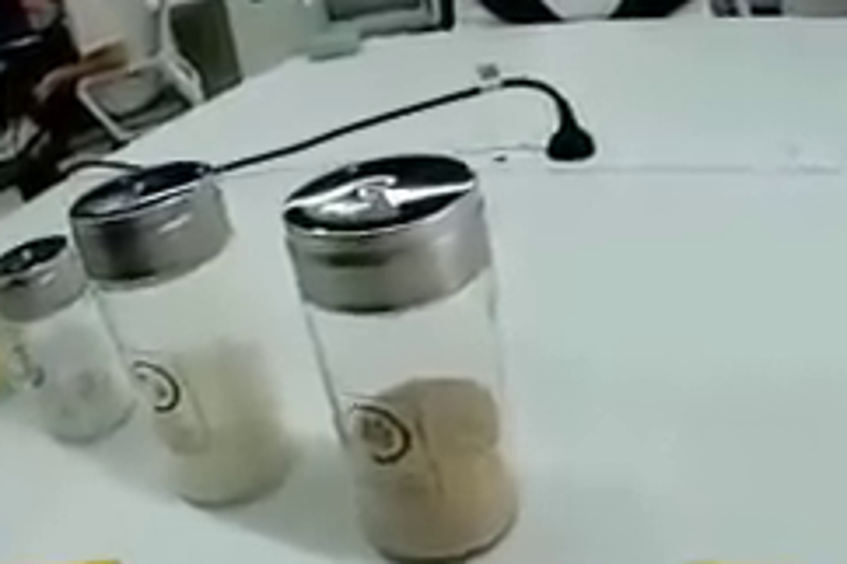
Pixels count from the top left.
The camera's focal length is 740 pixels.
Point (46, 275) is 3 inches above the table.
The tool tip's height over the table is 3 inches.
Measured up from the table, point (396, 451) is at 2 inches.
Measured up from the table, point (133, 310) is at 3 inches.
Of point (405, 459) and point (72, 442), point (72, 442) is lower.
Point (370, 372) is 3 inches above the table.
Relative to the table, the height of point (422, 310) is 4 inches.
